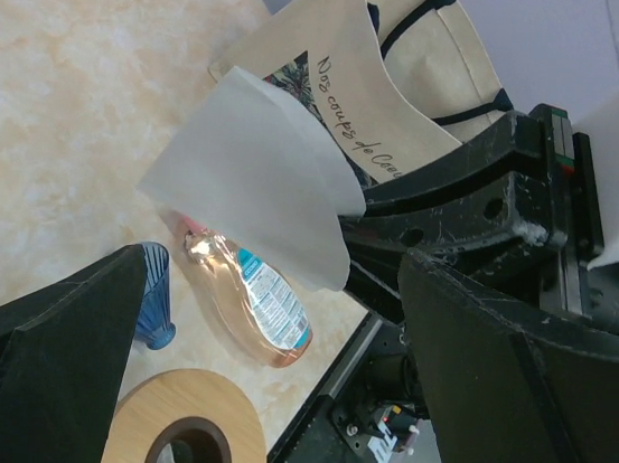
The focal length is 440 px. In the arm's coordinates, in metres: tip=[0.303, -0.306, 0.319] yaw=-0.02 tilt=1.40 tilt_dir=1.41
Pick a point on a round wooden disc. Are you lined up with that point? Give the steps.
Round wooden disc: at (172, 404)
Spot straight below the gripper: (44, 358)
Error right in the picture ≈ 0.049 m
Error up in the picture ≈ -0.038 m
Picture right, in the arm's axes = (cos(yaw), sin(yaw)) = (cos(-0.02), sin(-0.02)) = (1.000, -0.020)
Picture up, in the arm's axes = (-sin(yaw), cos(yaw)) = (0.020, 1.000)
Move = error right * picture right + error up * picture up = 0.049 * (1.000, -0.020) + (-0.038) * (0.020, 1.000) = (0.048, -0.039) m
New position = tip + move = (0.303, -0.306) + (0.048, -0.039) = (0.351, -0.345) m
Distance to move = sqrt(0.048^2 + (-0.039)^2) = 0.062 m
Lined up (within 0.02 m)? 0.062 >= 0.02, so no
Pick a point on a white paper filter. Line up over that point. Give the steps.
White paper filter: at (252, 168)
Spot straight below the gripper: (44, 358)
Error right in the picture ≈ -0.005 m (measured in the arm's xy plane; from this camera angle, the point appears right of the landing spot)
Error up in the picture ≈ 0.037 m
Picture right, in the arm's axes = (cos(yaw), sin(yaw)) = (cos(-0.02), sin(-0.02)) = (1.000, -0.020)
Picture up, in the arm's axes = (-sin(yaw), cos(yaw)) = (0.020, 1.000)
Move = error right * picture right + error up * picture up = -0.005 * (1.000, -0.020) + 0.037 * (0.020, 1.000) = (-0.004, 0.037) m
New position = tip + move = (0.303, -0.306) + (-0.004, 0.037) = (0.299, -0.269) m
Distance to move = sqrt((-0.004)^2 + 0.037^2) = 0.037 m
Lined up before moving (within 0.02 m)? 0.037 >= 0.02, so no
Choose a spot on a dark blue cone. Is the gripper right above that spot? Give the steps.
Dark blue cone: at (155, 328)
Spot straight below the gripper: (44, 358)
Error right in the picture ≈ 0.074 m
Error up in the picture ≈ 0.027 m
Picture right, in the arm's axes = (cos(yaw), sin(yaw)) = (cos(-0.02), sin(-0.02)) = (1.000, -0.020)
Picture up, in the arm's axes = (-sin(yaw), cos(yaw)) = (0.020, 1.000)
Move = error right * picture right + error up * picture up = 0.074 * (1.000, -0.020) + 0.027 * (0.020, 1.000) = (0.075, 0.026) m
New position = tip + move = (0.303, -0.306) + (0.075, 0.026) = (0.378, -0.280) m
Distance to move = sqrt(0.075^2 + 0.026^2) = 0.079 m
Lined up (within 0.02 m)? 0.079 >= 0.02, so no
